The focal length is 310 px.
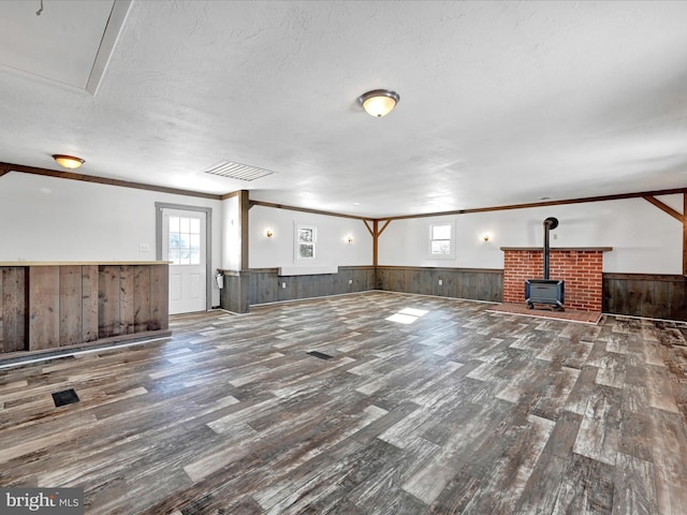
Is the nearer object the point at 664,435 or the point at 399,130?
the point at 664,435

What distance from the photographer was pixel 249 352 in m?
3.82

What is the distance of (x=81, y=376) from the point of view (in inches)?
120

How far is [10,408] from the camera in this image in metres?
2.42

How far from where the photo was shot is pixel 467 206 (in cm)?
780

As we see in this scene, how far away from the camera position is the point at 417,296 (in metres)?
9.05

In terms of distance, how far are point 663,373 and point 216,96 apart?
5.01m

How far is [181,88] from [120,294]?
309 centimetres

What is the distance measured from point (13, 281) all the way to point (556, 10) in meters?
5.32

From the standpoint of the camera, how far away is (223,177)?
5.19 metres

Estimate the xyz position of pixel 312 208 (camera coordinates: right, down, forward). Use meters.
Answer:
(-0.82, -1.31, 8.38)

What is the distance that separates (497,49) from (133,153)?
13.7 ft

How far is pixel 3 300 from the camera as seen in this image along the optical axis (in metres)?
3.41

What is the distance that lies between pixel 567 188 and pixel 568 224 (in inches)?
61.8

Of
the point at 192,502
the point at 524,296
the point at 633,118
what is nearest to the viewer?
the point at 192,502

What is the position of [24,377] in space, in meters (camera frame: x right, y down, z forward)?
(-3.08, 1.16, 3.03)

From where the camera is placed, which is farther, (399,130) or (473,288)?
(473,288)

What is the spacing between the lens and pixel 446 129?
3.12 meters

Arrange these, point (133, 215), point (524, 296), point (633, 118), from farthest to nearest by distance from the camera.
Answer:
point (524, 296)
point (133, 215)
point (633, 118)

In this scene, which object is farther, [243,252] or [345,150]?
[243,252]

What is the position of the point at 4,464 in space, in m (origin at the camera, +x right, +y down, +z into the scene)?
(-1.90, 1.16, 1.76)

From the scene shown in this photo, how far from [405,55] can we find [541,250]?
21.9 ft

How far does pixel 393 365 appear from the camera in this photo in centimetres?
341
